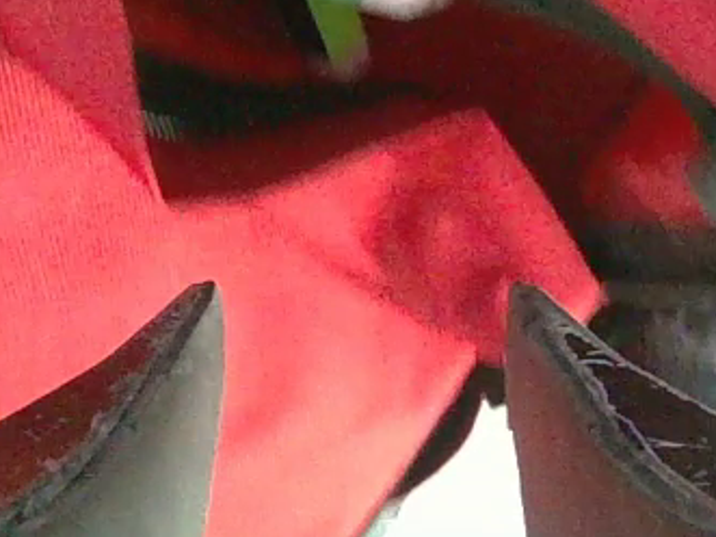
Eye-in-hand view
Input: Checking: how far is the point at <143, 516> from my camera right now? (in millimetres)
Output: Roughly 95 millimetres.
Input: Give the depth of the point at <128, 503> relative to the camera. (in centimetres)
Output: I'd say 8.9 centimetres.
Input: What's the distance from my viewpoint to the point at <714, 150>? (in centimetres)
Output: Maybe 12.6 centimetres.
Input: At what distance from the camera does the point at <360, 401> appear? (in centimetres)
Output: It's roughly 24.9 centimetres from the lens.
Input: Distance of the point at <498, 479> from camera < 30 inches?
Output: Yes
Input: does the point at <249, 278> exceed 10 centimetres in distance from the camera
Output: Yes
